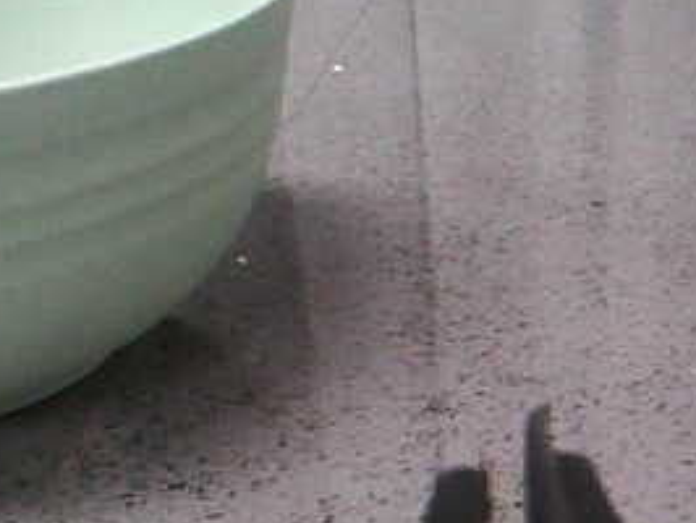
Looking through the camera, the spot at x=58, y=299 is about 0.27 metres away.
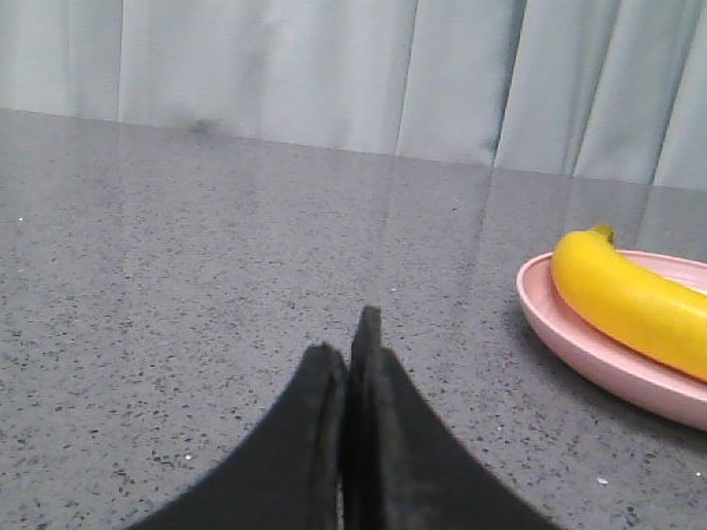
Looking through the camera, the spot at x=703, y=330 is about 0.33 metres away.
